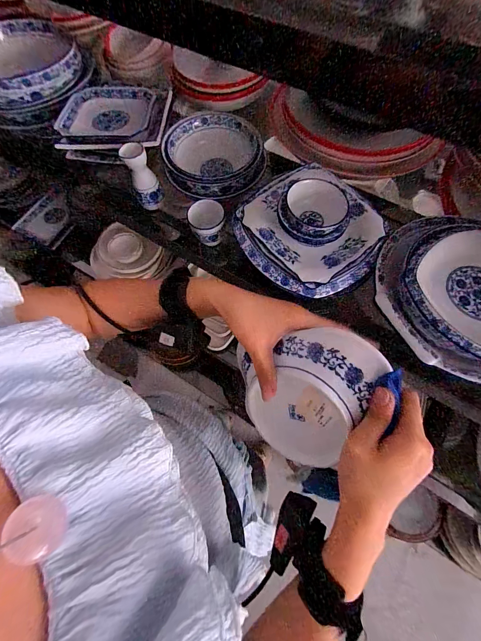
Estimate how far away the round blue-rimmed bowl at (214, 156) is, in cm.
59.4
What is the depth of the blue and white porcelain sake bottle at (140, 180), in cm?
58.9
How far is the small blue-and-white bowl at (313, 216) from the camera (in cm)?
47.6
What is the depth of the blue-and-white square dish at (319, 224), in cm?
49.7
